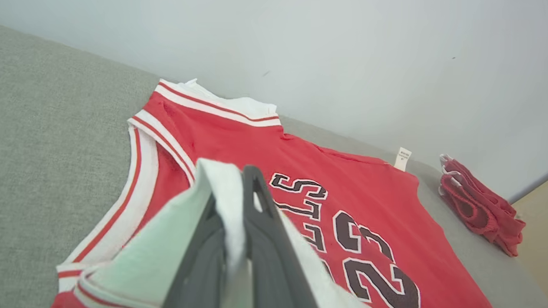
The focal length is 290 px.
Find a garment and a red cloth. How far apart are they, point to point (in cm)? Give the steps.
Garment: at (346, 198), depth ≈ 33.3 cm
Red cloth: at (485, 211), depth ≈ 44.6 cm
Offset in the image plane ≈ 27.5 cm
Depth offset = 44.6 - 33.3 = 11.3 cm
Straight-line distance = √(offset in the image plane² + depth offset²) = √(27.5² + 11.3²) = 29.7 cm
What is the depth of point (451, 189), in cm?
48.7
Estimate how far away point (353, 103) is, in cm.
66.7
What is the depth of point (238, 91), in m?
0.589
